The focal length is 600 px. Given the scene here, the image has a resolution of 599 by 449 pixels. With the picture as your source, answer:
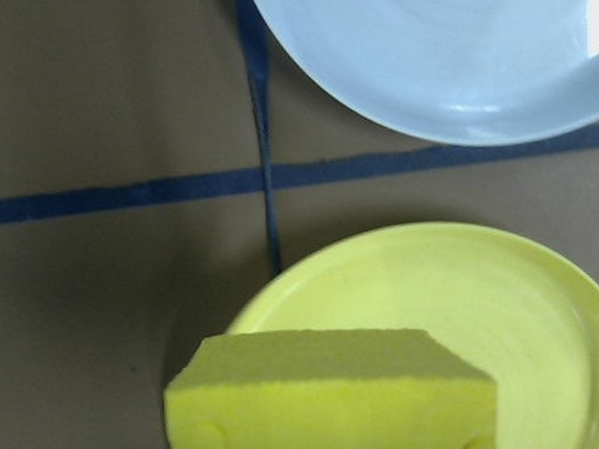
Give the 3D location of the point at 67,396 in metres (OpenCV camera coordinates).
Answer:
(-0.100, 0.075, 0.254)

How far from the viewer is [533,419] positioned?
0.27 metres

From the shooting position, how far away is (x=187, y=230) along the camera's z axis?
238 mm

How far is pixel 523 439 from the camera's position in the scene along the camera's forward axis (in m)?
0.27

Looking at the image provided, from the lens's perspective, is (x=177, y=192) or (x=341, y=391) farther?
(x=177, y=192)

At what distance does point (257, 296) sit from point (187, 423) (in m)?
0.13

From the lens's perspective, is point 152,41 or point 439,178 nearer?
point 152,41

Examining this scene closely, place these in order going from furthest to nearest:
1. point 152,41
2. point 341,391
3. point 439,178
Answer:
1. point 439,178
2. point 152,41
3. point 341,391

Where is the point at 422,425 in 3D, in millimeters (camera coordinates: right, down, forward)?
(22, 35, 105)

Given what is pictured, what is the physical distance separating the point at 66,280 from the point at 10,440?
0.266ft

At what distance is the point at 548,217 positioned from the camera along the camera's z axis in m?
0.25

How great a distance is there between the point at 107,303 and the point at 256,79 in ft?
0.36

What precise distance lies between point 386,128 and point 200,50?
0.257 ft

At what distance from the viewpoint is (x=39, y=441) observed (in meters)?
0.26

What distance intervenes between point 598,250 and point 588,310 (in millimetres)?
26

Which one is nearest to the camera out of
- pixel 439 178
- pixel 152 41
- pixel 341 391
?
pixel 341 391

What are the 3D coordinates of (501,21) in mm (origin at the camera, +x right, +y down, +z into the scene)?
(77, -78, 233)

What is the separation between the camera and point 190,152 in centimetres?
23.2

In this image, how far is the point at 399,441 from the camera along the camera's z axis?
0.10 metres

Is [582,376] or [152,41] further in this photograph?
[582,376]

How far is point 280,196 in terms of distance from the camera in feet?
0.80

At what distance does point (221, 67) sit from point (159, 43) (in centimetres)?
2.4

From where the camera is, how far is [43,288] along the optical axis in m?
0.24
